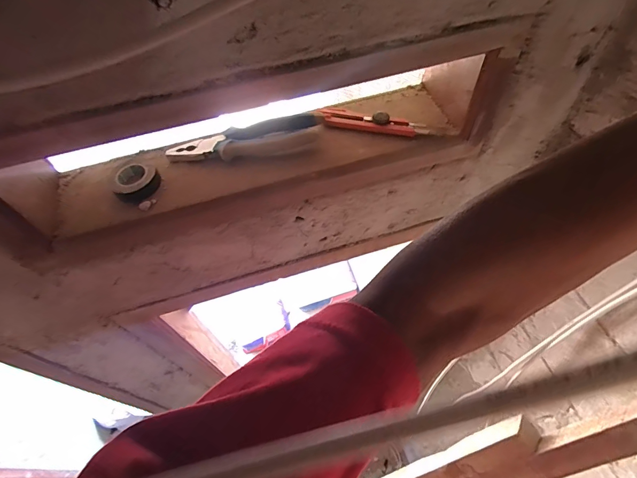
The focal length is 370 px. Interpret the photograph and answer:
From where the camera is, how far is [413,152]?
487mm

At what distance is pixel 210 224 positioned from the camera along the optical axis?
0.48 metres

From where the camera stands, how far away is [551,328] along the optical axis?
2.275 ft

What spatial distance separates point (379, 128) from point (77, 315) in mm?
523

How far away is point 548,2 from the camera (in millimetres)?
362

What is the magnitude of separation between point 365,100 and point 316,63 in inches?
8.00

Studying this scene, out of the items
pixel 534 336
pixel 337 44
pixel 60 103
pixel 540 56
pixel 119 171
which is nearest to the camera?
pixel 60 103

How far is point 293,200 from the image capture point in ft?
1.60

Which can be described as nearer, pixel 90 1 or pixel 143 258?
pixel 90 1

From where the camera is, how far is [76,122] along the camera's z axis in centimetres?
32.5

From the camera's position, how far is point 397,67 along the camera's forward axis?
1.254 feet

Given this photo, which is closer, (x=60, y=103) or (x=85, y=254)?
(x=60, y=103)

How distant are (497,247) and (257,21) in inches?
9.75

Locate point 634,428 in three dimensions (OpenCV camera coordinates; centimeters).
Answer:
(36.8, 22.1, 43.7)

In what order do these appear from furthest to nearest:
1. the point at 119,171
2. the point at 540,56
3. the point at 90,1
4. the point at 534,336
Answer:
the point at 534,336 > the point at 119,171 > the point at 540,56 > the point at 90,1

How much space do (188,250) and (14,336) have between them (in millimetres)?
316

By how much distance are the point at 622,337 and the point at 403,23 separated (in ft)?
1.81

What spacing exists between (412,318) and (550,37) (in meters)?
0.39

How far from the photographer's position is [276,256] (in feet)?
1.95

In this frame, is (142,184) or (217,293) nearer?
(142,184)

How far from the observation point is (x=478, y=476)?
0.58 metres

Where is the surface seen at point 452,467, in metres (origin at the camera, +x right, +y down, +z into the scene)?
(0.215, 0.365, 0.600)

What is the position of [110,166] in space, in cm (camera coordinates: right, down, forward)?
(-27.1, -9.5, 48.8)
